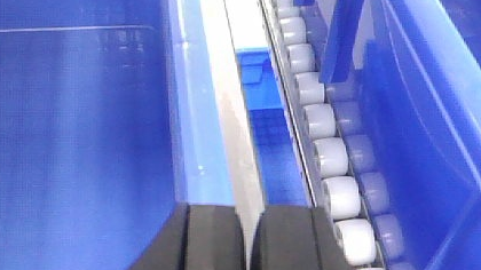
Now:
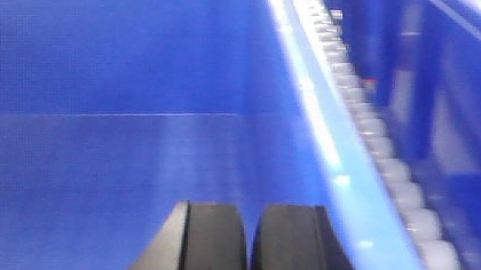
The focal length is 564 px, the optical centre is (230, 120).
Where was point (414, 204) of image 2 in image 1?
[325, 130]
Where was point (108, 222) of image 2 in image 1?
[8, 184]
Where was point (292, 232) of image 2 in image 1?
on the gripper
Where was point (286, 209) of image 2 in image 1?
on the gripper
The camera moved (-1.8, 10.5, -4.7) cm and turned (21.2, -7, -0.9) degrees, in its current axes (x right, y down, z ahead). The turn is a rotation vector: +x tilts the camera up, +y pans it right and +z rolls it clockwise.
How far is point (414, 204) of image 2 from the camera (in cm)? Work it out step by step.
Same point in image 1: (325, 130)
Lens distortion: small
Corrected for the turn = (325, 130) rotated by (-21.2, 7, 0.9) degrees = (408, 357)
Parallax in y = 357 - 204 = 153 px
Pixels from centre = 357 - 120 = 237 px
Depth = (focal length * move down - pixels from centre * move ahead) / parallax = (564 * 10.5 - 237 * (-4.7)) / 153 = (5922 - (-1113.9)) / 153 = 7035.9 / 153 = 46.0 cm
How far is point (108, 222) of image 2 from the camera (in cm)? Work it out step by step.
Same point in image 1: (8, 184)
Lens distortion: small
Corrected for the turn = (8, 184) rotated by (-21.2, 7, 0.9) degrees = (61, 404)
Parallax in y = 404 - 222 = 182 px
Pixels from centre = 404 - 120 = 284 px
Depth = (focal length * move down - pixels from centre * move ahead) / parallax = (564 * 10.5 - 284 * (-4.7)) / 182 = (5922 - (-1334.8)) / 182 = 7256.8 / 182 = 39.9 cm
